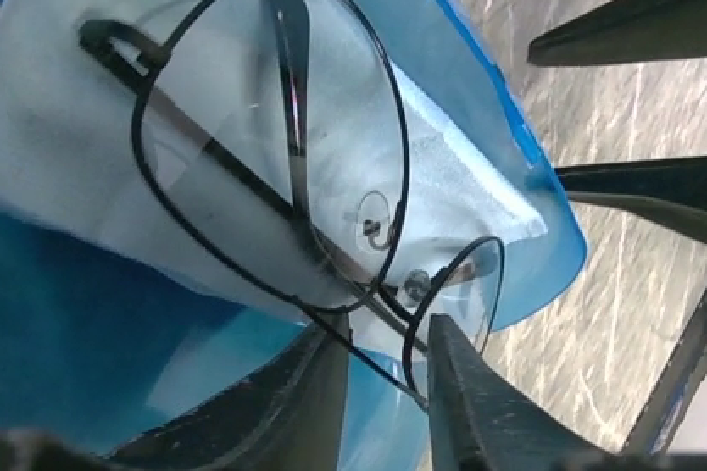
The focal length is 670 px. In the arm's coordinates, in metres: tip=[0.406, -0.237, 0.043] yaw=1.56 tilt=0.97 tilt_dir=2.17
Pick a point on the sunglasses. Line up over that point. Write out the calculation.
Sunglasses: pixel (290, 92)
Spot straight below the gripper: (386, 327)
Error right in the image ~ -0.024 m
Error up in the image ~ 0.055 m
Image right, in the arm's axes = (cos(yaw), sin(yaw)) = (cos(1.56), sin(1.56)) = (0.011, 1.000)
Image up, in the arm's axes = (-sin(yaw), cos(yaw)) = (-1.000, 0.011)
Move = error right * image right + error up * image up = -0.024 * (0.011, 1.000) + 0.055 * (-1.000, 0.011) = (-0.055, -0.023) m
Goal = tip + move = (0.406, -0.237) + (-0.055, -0.023) = (0.351, -0.260) m
Length of the move = sqrt((-0.055)**2 + (-0.023)**2) = 0.060 m
Lined up before the move (within 0.02 m)? 0.060 >= 0.02, so no
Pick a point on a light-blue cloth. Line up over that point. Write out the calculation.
Light-blue cloth: pixel (77, 126)
Spot straight below the gripper: (386, 327)
Error right in the image ~ -0.057 m
Error up in the image ~ 0.053 m
Image right, in the arm's axes = (cos(yaw), sin(yaw)) = (cos(1.56), sin(1.56)) = (0.011, 1.000)
Image up, in the arm's axes = (-sin(yaw), cos(yaw)) = (-1.000, 0.011)
Move = error right * image right + error up * image up = -0.057 * (0.011, 1.000) + 0.053 * (-1.000, 0.011) = (-0.054, -0.056) m
Goal = tip + move = (0.406, -0.237) + (-0.054, -0.056) = (0.352, -0.293) m
Length of the move = sqrt((-0.054)**2 + (-0.056)**2) = 0.078 m
Lined up before the move (within 0.02 m)? 0.078 >= 0.02, so no
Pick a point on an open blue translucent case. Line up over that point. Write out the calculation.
Open blue translucent case: pixel (526, 177)
Spot straight below the gripper: (386, 327)
Error right in the image ~ 0.037 m
Error up in the image ~ 0.029 m
Image right, in the arm's axes = (cos(yaw), sin(yaw)) = (cos(1.56), sin(1.56)) = (0.011, 1.000)
Image up, in the arm's axes = (-sin(yaw), cos(yaw)) = (-1.000, 0.011)
Move = error right * image right + error up * image up = 0.037 * (0.011, 1.000) + 0.029 * (-1.000, 0.011) = (-0.029, 0.037) m
Goal = tip + move = (0.406, -0.237) + (-0.029, 0.037) = (0.377, -0.200) m
Length of the move = sqrt((-0.029)**2 + 0.037**2) = 0.047 m
Lined up before the move (within 0.02 m)? 0.047 >= 0.02, so no
